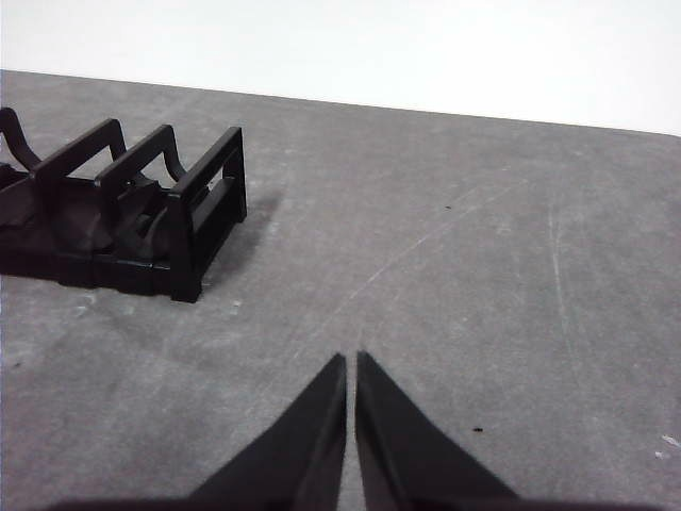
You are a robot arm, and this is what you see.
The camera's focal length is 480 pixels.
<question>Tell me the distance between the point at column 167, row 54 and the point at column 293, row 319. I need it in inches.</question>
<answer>21.4 inches</answer>
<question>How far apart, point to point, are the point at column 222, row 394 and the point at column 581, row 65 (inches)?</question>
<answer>24.9 inches</answer>
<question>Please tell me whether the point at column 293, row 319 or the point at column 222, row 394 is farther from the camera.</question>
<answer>The point at column 293, row 319</answer>
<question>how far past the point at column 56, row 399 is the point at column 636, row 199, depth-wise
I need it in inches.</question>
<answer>10.0 inches</answer>
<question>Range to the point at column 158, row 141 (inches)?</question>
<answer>13.7 inches</answer>
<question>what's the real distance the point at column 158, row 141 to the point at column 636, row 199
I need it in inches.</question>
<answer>18.2 inches</answer>
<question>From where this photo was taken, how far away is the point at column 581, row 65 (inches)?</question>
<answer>25.4 inches</answer>
